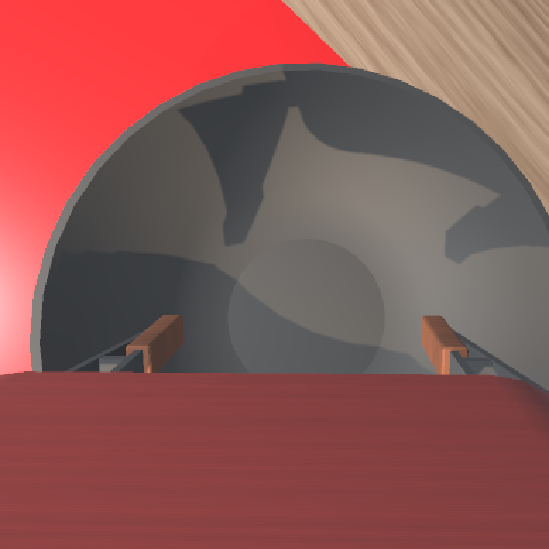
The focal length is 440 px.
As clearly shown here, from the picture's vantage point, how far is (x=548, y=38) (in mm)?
230

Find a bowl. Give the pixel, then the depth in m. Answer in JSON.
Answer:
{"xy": [306, 236], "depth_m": 0.210}

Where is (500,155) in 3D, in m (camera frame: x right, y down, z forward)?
(0.082, -0.043, 0.152)

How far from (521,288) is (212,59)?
7.38 inches

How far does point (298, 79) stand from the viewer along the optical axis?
0.535 feet

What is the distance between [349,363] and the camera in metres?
0.200

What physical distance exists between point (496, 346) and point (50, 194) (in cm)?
21.1

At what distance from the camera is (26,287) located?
8.42 inches

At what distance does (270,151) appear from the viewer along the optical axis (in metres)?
0.192

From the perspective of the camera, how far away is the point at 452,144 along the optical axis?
165 mm

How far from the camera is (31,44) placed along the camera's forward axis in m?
0.235

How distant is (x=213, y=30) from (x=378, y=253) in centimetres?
14.9

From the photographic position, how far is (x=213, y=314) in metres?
0.204

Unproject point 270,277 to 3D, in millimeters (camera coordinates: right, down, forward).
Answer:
(-1, 1, 207)

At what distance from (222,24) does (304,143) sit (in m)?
0.099
